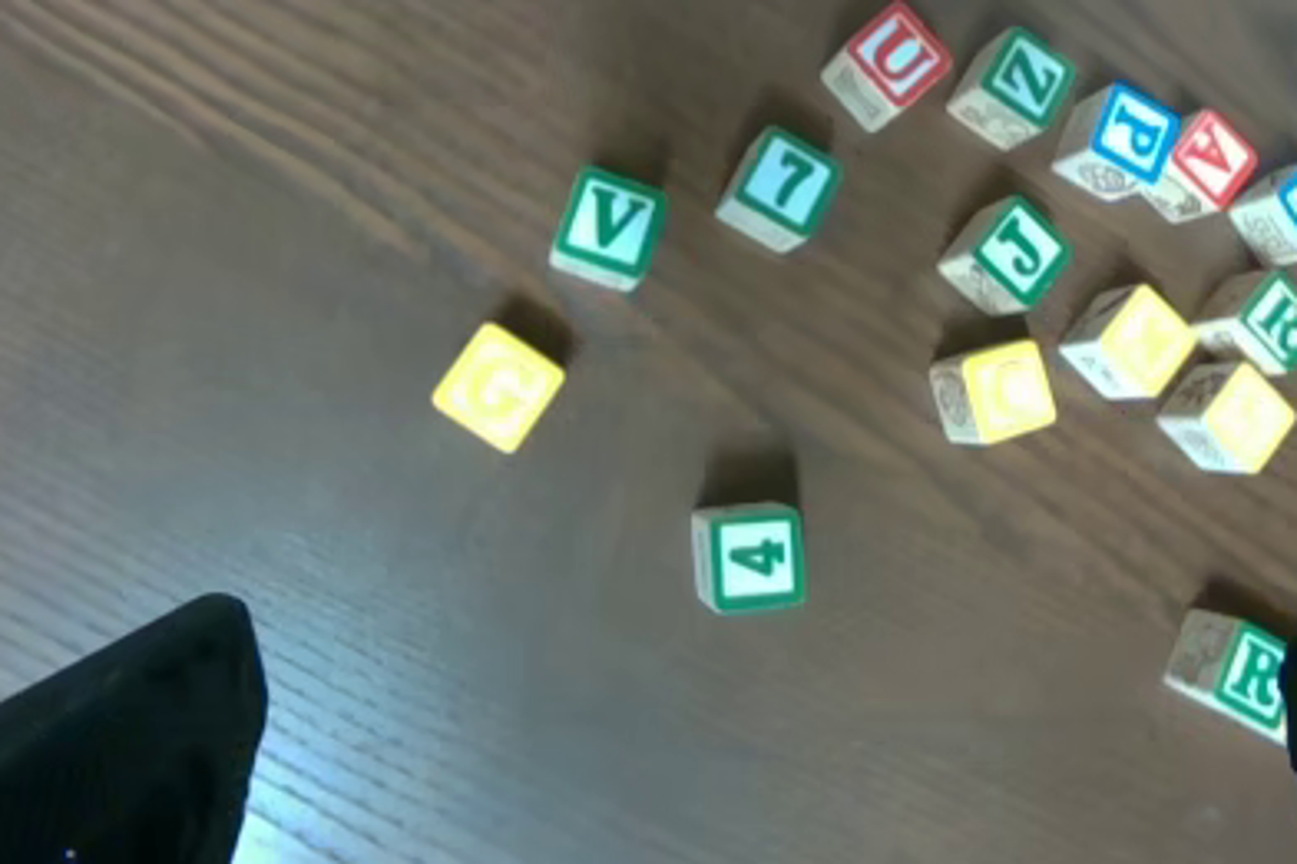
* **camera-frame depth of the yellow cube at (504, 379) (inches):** 13
